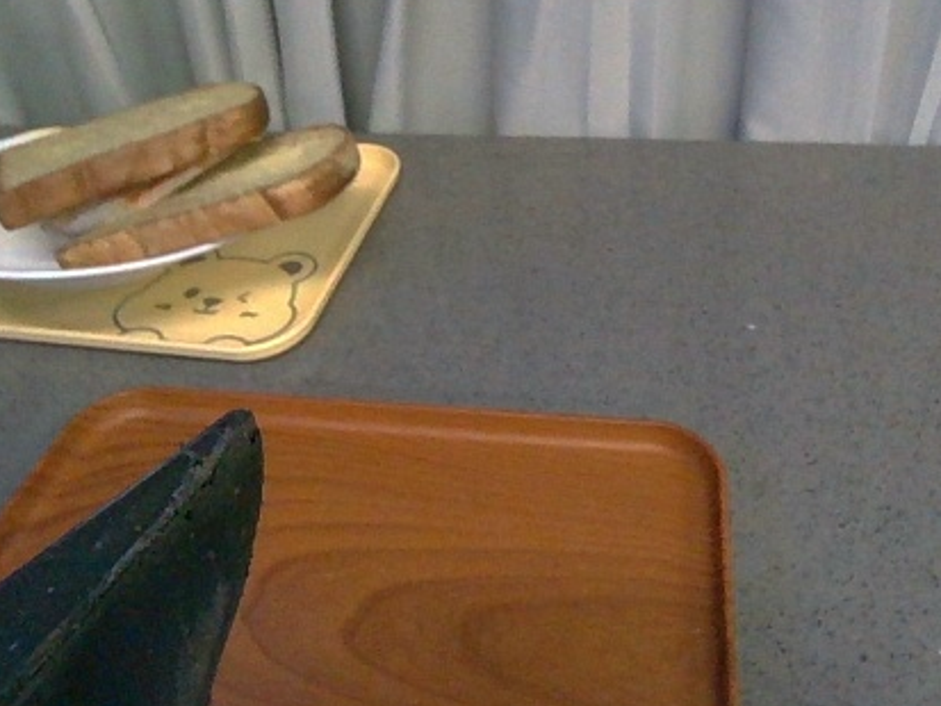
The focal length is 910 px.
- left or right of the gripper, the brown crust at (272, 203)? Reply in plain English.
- With the gripper as reference, the brown crust at (272, 203) sits to the left.
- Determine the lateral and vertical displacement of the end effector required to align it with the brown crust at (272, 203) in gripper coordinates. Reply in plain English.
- To line the gripper up with the brown crust at (272, 203) in its own frame, it should move 15.8 cm to the left and 14.8 cm down.
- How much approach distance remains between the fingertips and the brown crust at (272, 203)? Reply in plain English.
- The forward offset of the brown crust at (272, 203) from the gripper's fingertips along the tool axis is 33.2 cm.
